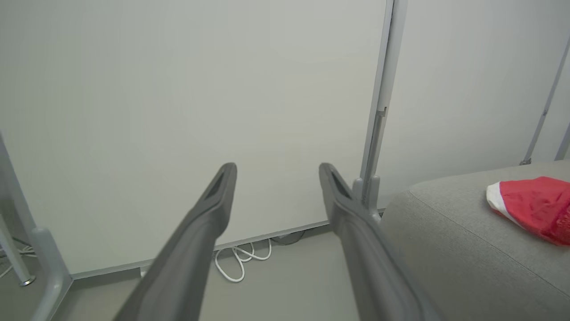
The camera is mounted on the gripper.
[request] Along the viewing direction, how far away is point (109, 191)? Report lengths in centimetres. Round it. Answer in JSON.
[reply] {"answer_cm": 54}
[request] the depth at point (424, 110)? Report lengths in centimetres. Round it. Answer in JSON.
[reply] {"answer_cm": 81}
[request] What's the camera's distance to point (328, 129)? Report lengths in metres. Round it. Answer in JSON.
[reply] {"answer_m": 0.70}
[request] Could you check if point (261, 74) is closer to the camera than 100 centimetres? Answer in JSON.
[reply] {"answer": true}
